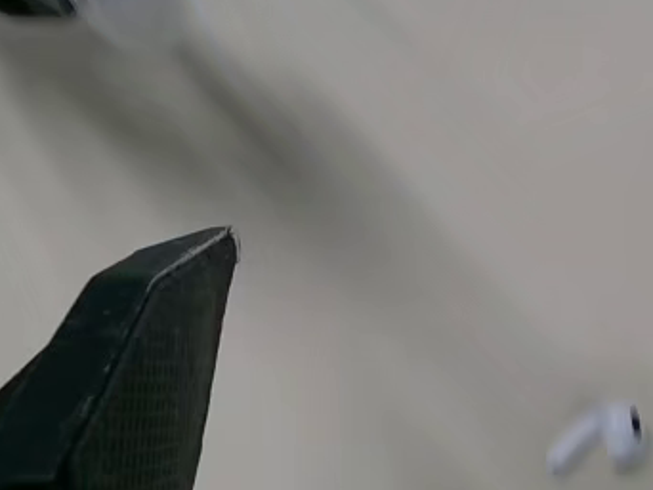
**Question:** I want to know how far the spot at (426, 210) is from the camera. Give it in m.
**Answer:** 0.258

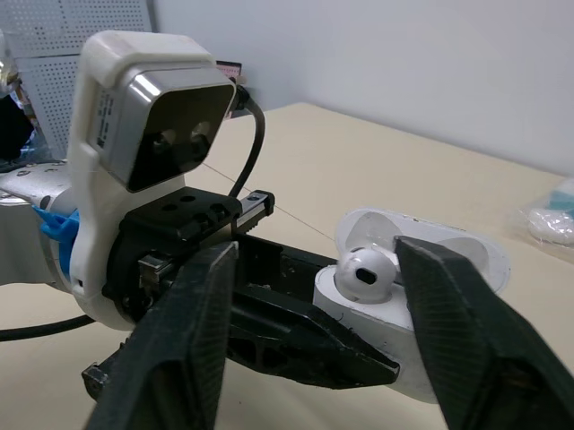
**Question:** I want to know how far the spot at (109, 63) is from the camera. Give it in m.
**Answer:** 0.094

